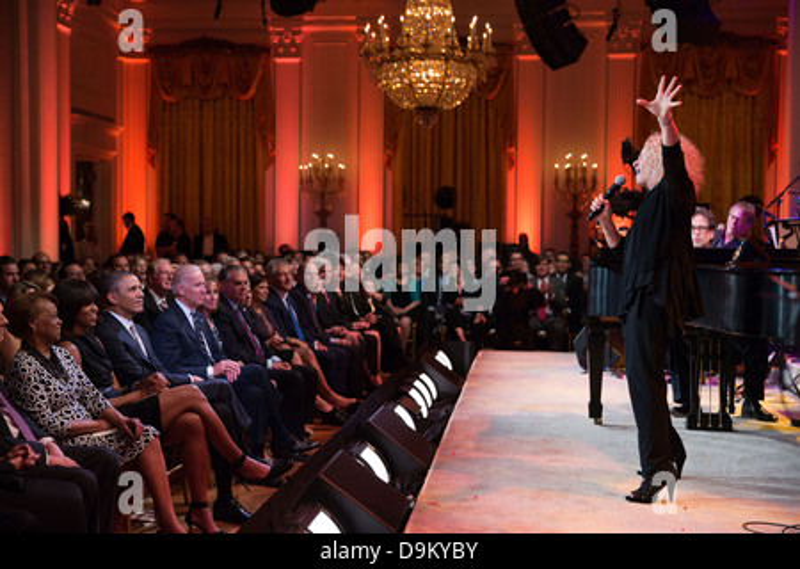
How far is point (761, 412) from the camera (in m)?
5.422
